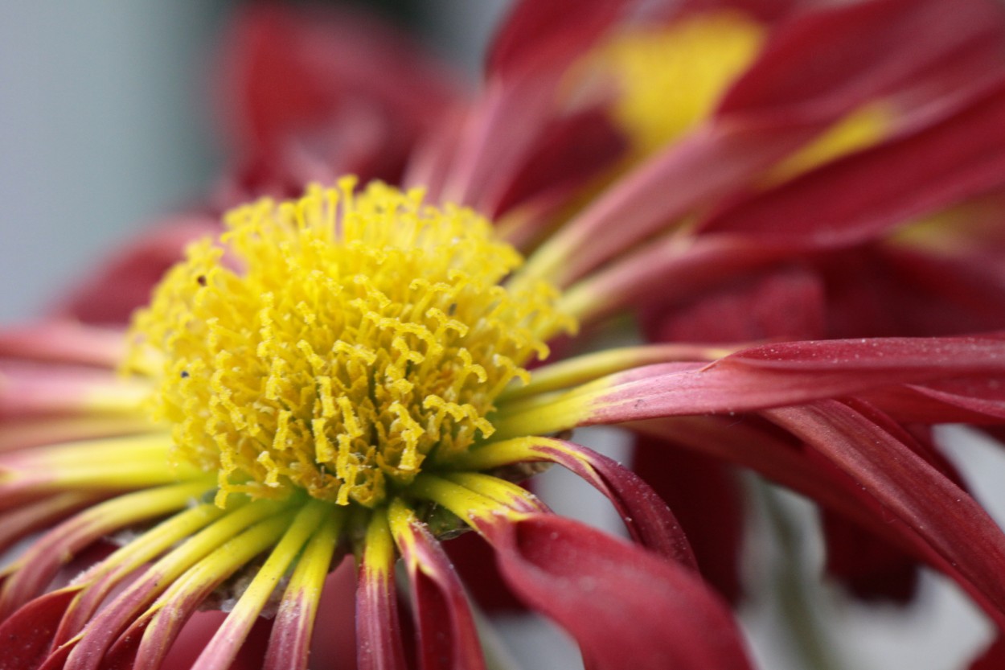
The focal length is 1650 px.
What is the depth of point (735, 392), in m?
0.075
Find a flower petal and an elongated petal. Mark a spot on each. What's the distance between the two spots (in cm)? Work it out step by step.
Flower petal: at (603, 480), depth ≈ 7.7 cm
Elongated petal: at (617, 597), depth ≈ 6.7 cm
Offset across the image ≈ 0.4 cm
Depth offset = 7.7 - 6.7 = 1.0 cm
Straight-line distance = √(offset across the image² + depth offset²) = √(0.4² + 1.0²) = 1.1 cm
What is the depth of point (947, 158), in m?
0.092
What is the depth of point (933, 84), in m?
0.109
